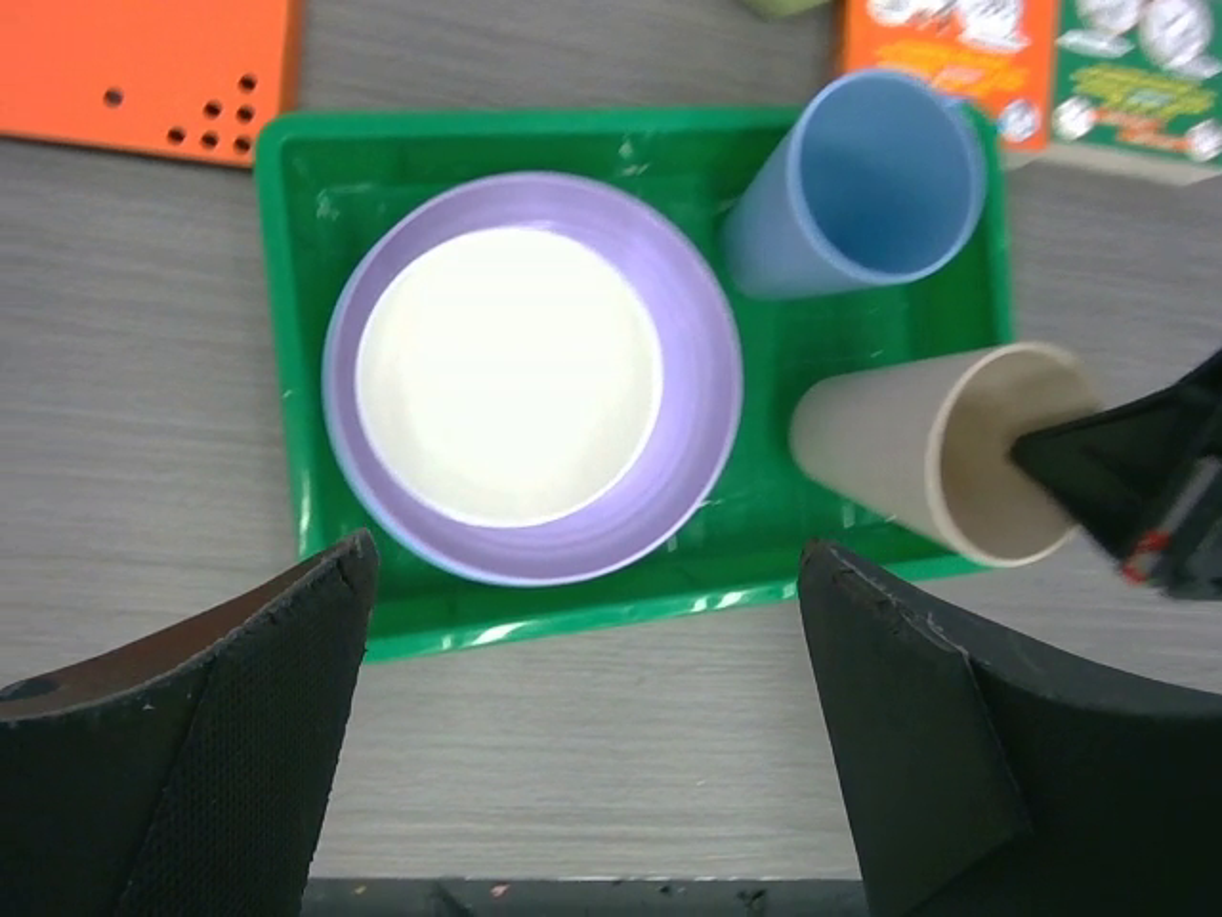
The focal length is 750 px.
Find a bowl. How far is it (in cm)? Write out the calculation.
Location: (663, 486)
Opposite edges: (323, 379), (741, 379)
Apparent span = 741 − 323 = 418 px
Actual span ≈ 20.1 cm
Depth = focal length × actual span / apparent span = 750 × 20.1 / 418 = 36.1 cm
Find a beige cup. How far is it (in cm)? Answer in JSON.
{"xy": [913, 438], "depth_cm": 29.0}
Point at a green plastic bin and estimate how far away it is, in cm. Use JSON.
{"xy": [340, 176], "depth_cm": 36.2}
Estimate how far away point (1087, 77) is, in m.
0.44
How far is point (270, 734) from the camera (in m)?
0.10
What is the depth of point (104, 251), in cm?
36.6
